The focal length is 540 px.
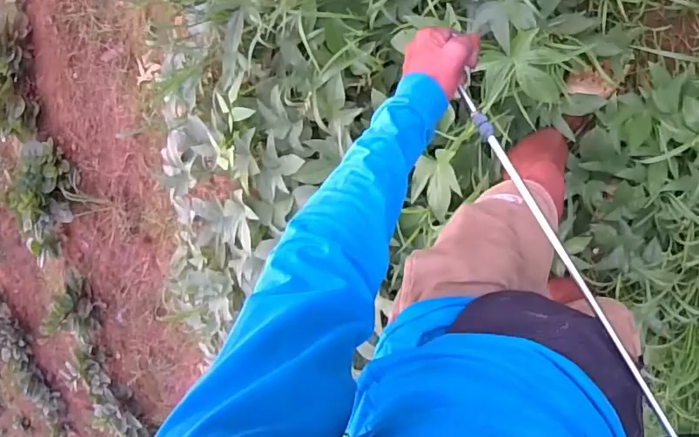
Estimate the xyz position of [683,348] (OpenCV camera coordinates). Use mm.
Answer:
(653, 279, 901)

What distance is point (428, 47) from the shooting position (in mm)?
528

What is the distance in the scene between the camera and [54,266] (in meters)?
2.413

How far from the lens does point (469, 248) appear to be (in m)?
0.604

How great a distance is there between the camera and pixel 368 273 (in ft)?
1.509

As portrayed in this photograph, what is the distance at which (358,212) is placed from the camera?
18.28 inches

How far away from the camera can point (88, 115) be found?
1889 millimetres

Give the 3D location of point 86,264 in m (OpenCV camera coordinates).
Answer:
(-1.233, 0.222, 2.249)

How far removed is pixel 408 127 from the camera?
505mm

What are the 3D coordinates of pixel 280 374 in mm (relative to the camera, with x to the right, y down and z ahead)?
(-43, 90, 302)

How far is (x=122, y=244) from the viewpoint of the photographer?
213.1 cm

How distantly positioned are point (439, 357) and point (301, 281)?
0.525ft

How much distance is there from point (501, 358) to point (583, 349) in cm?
10.0

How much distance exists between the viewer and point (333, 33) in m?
0.893
